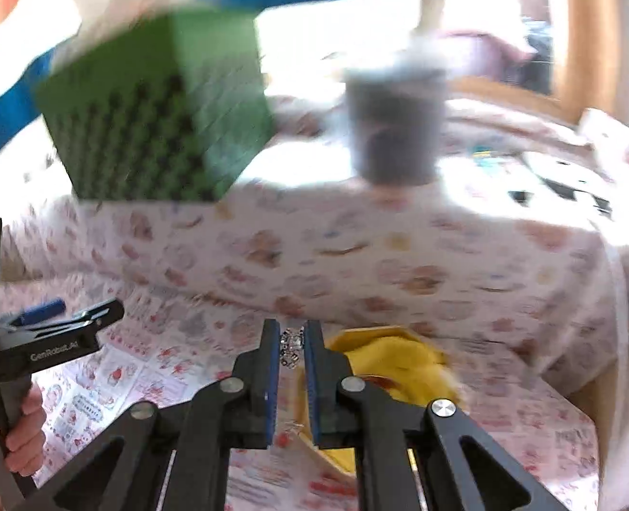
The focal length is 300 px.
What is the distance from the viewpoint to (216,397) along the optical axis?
7.2cm

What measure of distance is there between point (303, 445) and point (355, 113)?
237 mm

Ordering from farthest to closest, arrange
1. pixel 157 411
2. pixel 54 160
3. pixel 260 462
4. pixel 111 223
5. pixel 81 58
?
pixel 54 160 > pixel 111 223 > pixel 260 462 > pixel 81 58 > pixel 157 411

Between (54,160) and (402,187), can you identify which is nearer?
(402,187)

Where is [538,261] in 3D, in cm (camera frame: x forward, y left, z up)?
(17.4, -17.0, -0.5)

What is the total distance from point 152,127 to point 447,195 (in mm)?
195

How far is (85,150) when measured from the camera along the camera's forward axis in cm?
17.0

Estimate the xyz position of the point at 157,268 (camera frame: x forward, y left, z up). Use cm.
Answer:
(29.1, 17.2, -1.5)

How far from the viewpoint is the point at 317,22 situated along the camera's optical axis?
0.634 ft

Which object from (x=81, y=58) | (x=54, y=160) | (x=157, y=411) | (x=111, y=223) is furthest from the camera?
(x=54, y=160)

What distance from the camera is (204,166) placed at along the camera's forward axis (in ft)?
0.553

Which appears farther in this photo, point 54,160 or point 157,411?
point 54,160

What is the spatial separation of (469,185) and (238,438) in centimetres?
20.5

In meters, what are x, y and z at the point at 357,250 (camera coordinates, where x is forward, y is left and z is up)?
(0.216, -0.032, 0.004)

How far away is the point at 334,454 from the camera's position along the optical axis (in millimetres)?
159

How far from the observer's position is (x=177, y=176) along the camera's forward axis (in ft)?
0.580

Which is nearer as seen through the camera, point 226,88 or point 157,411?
point 157,411

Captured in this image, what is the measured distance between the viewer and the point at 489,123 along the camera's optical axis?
8.74 inches

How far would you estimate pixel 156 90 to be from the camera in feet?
0.436

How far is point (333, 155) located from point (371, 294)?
0.388ft

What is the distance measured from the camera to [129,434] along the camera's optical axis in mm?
52

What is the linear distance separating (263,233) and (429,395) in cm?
17.5

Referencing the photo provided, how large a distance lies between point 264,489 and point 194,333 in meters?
0.166
